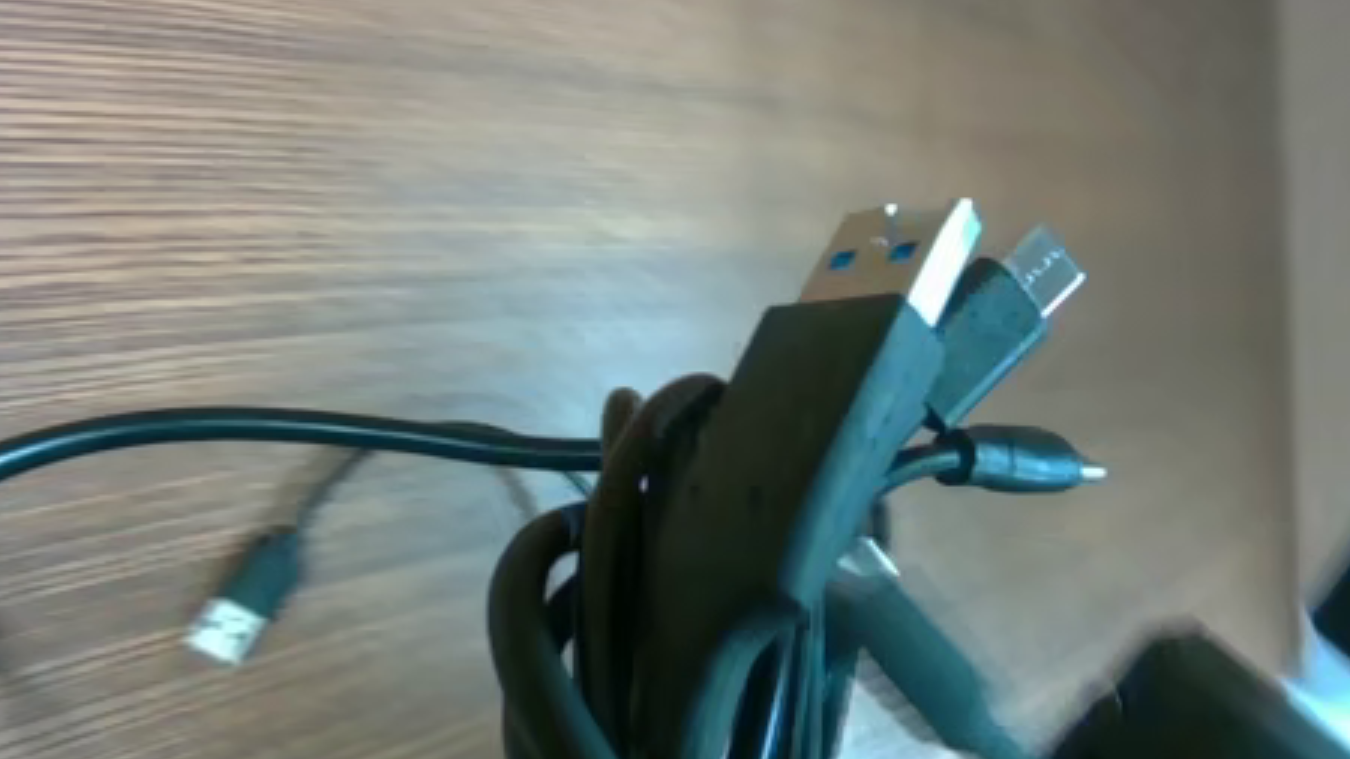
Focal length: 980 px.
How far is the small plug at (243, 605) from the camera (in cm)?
22.9
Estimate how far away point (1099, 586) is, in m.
0.539
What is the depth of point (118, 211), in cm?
21.7
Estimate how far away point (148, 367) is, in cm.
22.2
